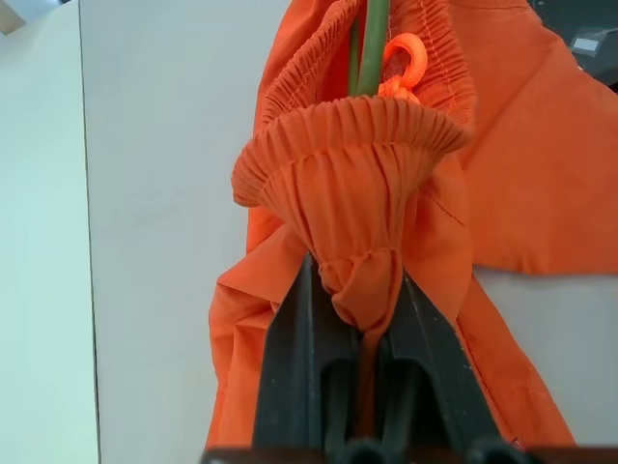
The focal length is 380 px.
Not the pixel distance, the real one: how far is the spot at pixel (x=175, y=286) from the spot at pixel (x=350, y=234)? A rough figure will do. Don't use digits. twenty-three centimetres
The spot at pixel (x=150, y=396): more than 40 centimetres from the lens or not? no
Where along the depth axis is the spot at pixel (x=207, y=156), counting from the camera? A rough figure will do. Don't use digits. thirty-two centimetres
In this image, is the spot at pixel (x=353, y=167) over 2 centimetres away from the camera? yes
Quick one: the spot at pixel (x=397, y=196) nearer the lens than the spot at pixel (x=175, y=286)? yes
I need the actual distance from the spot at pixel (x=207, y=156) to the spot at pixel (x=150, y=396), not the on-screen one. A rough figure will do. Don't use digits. nineteen centimetres
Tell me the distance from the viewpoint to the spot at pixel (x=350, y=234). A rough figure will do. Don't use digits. six centimetres
